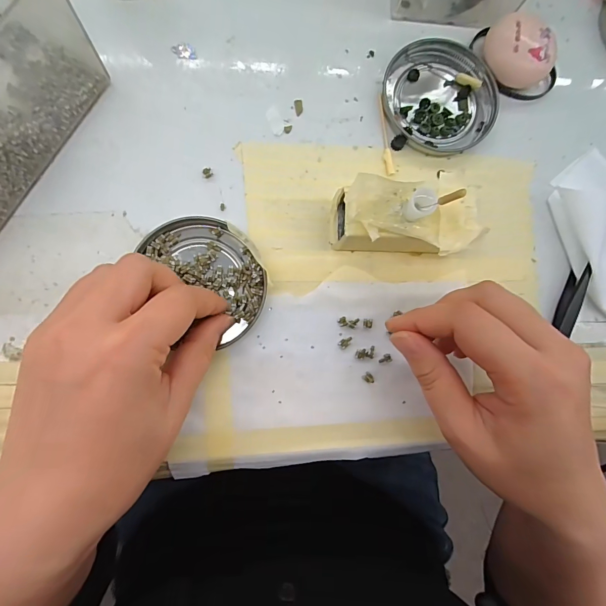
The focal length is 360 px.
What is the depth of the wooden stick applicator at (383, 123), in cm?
24.2
